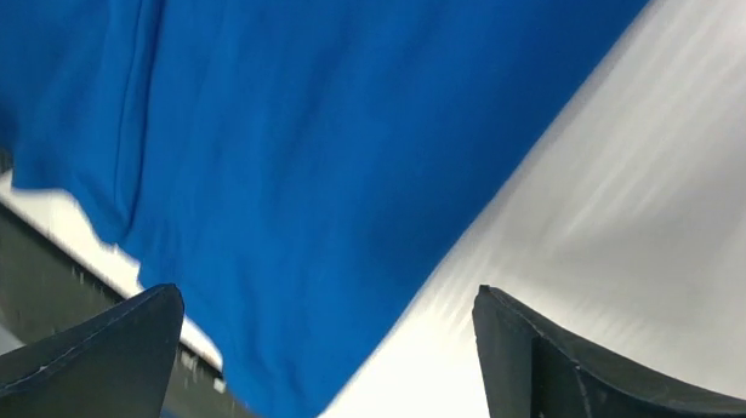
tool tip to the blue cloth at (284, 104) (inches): 2.6
